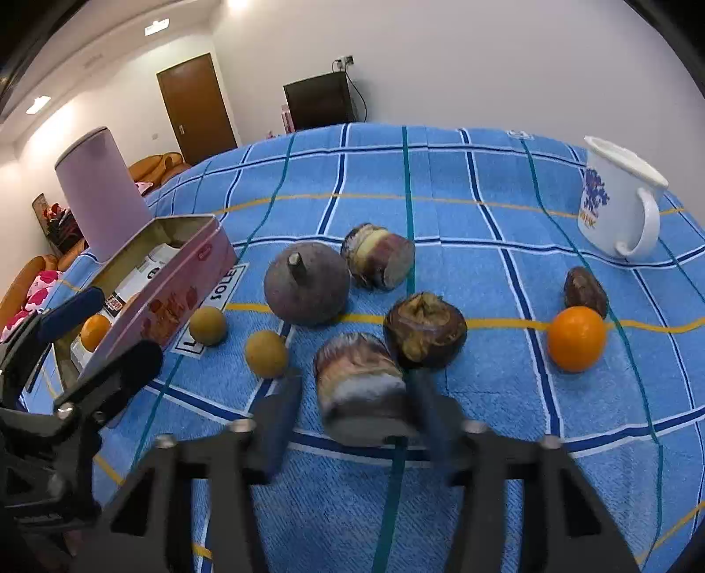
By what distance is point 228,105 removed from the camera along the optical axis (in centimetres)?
290.8

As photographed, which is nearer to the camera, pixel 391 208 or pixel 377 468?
pixel 377 468

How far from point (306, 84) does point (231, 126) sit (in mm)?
2701

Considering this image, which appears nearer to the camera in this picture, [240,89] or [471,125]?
[471,125]

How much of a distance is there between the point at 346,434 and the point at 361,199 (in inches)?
9.00

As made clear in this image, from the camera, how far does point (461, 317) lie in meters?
0.129

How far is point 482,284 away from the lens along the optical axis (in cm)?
16.7

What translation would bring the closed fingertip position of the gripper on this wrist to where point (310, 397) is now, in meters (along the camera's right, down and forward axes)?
(-0.024, 0.012, 0.004)

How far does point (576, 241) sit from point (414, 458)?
9.18 inches

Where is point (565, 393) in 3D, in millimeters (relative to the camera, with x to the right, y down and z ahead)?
(110, 47, 106)

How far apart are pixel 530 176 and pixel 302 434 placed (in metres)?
0.328

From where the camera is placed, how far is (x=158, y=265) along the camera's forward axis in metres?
0.258

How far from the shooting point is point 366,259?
164 mm

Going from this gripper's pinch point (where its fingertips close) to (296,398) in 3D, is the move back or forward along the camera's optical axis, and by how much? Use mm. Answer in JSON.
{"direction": "back", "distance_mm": 33}

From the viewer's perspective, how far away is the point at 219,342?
0.551ft

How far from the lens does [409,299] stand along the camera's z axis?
13.7 centimetres

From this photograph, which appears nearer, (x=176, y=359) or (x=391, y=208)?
(x=176, y=359)

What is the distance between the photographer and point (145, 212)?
34.9 cm

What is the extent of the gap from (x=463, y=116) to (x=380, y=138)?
110.6 centimetres

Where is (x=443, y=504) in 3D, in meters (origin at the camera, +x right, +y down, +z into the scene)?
(0.036, 0.083, 0.085)

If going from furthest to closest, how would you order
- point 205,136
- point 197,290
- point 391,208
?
point 205,136 > point 391,208 > point 197,290

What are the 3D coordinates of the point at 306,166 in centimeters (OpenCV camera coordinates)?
(-6.2, -17.2, 30.6)

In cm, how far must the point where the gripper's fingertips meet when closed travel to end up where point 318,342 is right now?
3.8

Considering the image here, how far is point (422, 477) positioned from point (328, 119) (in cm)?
198.7

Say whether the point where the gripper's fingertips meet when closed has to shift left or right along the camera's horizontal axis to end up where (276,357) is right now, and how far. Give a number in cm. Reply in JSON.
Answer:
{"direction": "left", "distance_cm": 4.3}

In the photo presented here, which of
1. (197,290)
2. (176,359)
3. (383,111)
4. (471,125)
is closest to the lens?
(176,359)

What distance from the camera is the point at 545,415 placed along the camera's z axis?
101 millimetres
